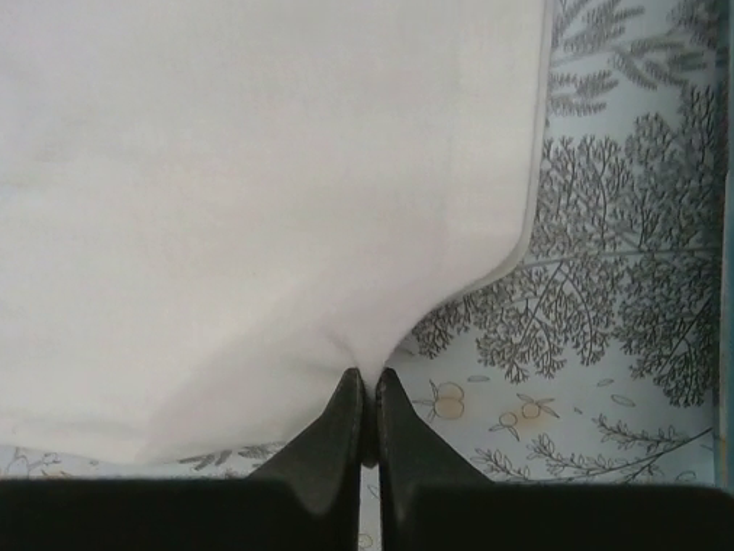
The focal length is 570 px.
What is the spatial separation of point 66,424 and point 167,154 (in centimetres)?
12.1

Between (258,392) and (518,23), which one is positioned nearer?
(518,23)

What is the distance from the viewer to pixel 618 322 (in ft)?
0.65

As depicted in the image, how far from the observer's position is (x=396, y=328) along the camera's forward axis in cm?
20.1

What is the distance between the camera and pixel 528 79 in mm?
185

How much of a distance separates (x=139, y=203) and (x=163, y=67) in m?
0.05

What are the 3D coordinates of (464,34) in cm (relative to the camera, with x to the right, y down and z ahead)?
(3.1, -7.7, 18.5)

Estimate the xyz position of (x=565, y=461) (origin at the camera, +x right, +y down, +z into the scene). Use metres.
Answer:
(0.075, 0.070, 0.210)

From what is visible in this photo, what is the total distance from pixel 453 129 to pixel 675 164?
0.07m

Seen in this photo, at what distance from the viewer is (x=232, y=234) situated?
0.21 meters

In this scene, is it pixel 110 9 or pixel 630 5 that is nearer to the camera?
pixel 630 5

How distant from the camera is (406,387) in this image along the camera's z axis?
21.3cm

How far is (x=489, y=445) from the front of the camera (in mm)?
213

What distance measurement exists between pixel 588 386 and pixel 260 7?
0.567ft

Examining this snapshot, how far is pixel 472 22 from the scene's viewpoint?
184 mm

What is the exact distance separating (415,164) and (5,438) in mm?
207

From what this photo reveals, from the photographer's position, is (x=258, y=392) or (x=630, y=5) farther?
(x=258, y=392)

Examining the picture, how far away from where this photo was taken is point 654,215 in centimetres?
18.8

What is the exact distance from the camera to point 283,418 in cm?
21.7

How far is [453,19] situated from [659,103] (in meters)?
0.07

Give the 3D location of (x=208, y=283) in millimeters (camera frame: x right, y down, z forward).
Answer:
(-59, 3, 214)
